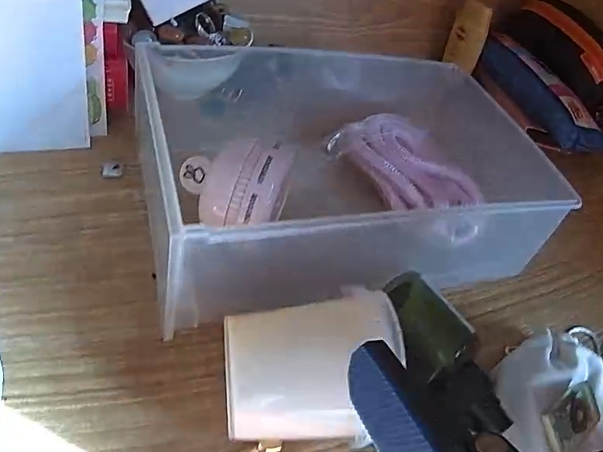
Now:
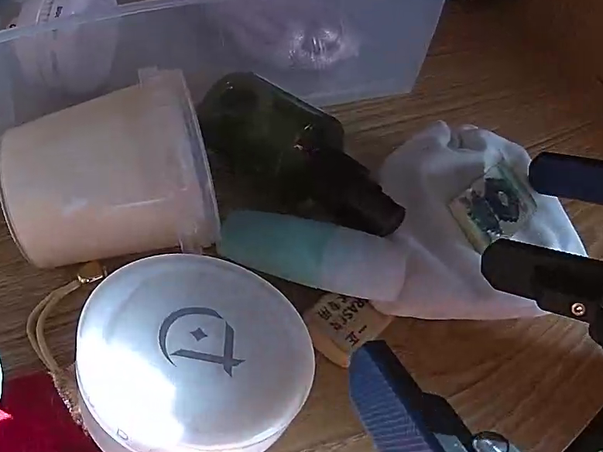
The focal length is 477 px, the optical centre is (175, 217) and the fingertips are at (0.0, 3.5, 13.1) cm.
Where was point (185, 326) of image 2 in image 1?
out of view
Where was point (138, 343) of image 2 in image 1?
out of view
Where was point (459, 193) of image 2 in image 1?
[550, 407]
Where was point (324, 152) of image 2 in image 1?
[465, 364]
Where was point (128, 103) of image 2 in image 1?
[344, 319]
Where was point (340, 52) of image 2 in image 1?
[472, 234]
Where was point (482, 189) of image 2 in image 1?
[567, 406]
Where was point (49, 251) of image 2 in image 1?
[255, 432]
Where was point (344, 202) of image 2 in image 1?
[470, 409]
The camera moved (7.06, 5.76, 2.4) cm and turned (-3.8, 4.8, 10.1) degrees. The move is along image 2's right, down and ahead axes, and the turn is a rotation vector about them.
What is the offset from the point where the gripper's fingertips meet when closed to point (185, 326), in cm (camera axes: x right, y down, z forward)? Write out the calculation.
Same point in image 1: out of view, so can't triangulate
Depth by eye ≈ 12.4 cm
Right of the camera = (x − centre x) × depth / focal length = (185 − 175) × 12.4 / 477 = 0.3 cm
Down from the camera = (y − centre y) × depth / focal length = (326 − 217) × 12.4 / 477 = 2.8 cm
Offset = (right, down, depth) − fingertips = (0.3, 2.8, 12.4) − (0.0, 3.5, 13.1) = (0.3, -0.7, -0.7) cm
Would closing now pinch that exact spot? yes
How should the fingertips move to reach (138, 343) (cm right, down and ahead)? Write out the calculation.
Same point in image 1: out of view, so can't triangulate
Depth by eye ≈ 11.9 cm
Right of the camera = (x − centre x) × depth / focal length = (138 − 175) × 11.9 / 477 = -0.9 cm
Down from the camera = (y − centre y) × depth / focal length = (343 − 217) × 11.9 / 477 = 3.1 cm
Offset = (right, down, depth) − fingertips = (-0.9, 3.1, 11.9) − (0.0, 3.5, 13.1) = (-0.9, -0.4, -1.2) cm
Would closing now pinch that exact spot? yes
